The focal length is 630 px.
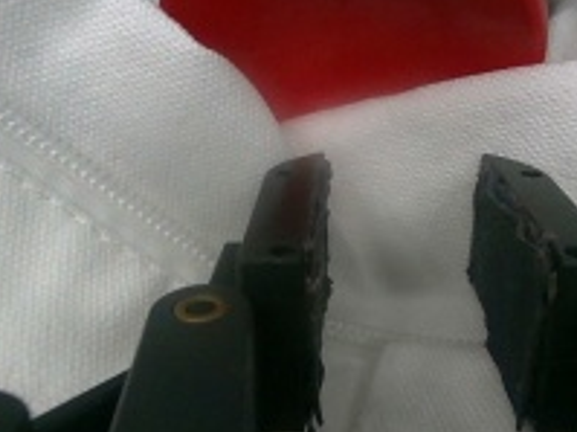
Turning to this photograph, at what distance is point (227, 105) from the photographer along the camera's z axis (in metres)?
0.104

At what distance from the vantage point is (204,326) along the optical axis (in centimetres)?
6.5

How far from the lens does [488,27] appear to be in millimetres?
99

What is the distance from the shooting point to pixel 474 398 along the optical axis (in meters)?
0.098

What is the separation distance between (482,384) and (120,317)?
5.8 centimetres

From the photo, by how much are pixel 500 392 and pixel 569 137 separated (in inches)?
1.69

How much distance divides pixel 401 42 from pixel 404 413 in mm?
62

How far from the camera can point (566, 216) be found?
0.075 meters

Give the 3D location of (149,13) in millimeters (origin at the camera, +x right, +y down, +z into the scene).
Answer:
(-21, -31, 97)

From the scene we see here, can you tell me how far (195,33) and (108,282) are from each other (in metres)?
0.045

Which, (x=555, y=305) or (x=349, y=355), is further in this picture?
(x=349, y=355)

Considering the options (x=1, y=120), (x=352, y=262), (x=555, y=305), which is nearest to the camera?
(x=555, y=305)

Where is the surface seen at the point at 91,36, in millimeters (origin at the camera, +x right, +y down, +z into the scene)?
(-30, -27, 97)

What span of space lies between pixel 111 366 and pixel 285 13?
0.064 metres

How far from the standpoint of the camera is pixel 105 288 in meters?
0.104

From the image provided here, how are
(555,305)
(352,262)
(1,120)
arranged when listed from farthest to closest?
1. (352,262)
2. (1,120)
3. (555,305)

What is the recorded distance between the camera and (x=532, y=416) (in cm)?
7.7

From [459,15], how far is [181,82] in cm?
4.6

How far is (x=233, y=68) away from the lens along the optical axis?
105 mm

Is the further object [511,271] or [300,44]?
[300,44]

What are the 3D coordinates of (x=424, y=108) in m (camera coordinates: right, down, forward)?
(0.024, -0.019, 0.109)

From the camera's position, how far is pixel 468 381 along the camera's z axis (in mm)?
97

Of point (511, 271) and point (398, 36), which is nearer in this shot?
point (511, 271)
